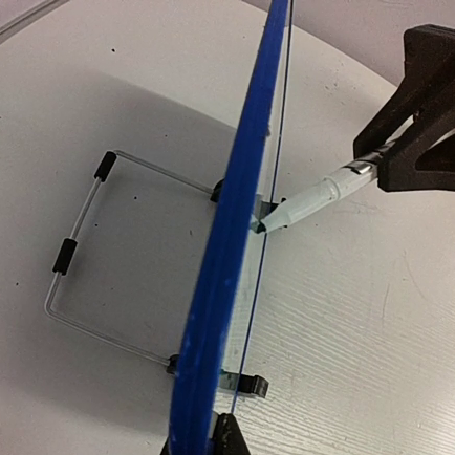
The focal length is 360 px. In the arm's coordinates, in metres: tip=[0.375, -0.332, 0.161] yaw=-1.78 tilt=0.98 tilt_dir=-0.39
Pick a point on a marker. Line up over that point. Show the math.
Marker: at (358, 173)
Where the gripper would land: (152, 425)
Error right in the picture ≈ 0.047 m
Error up in the picture ≈ 0.078 m
Picture right, in the arm's axes = (cos(yaw), sin(yaw)) = (cos(-1.78), sin(-1.78)) = (-0.208, -0.978)
Picture up, in the arm's axes = (-sin(yaw), cos(yaw)) = (0.978, -0.208)
Move = error right × picture right + error up × picture up = 0.047 × (-0.208, -0.978) + 0.078 × (0.978, -0.208) = (0.067, -0.062) m
Target = tip + move = (0.375, -0.332) + (0.067, -0.062) = (0.442, -0.394) m
Length of the move = √(0.067² + (-0.062)²) = 0.091 m
Lined up before moving (within 0.02 m)? 0.091 ≥ 0.02, so no
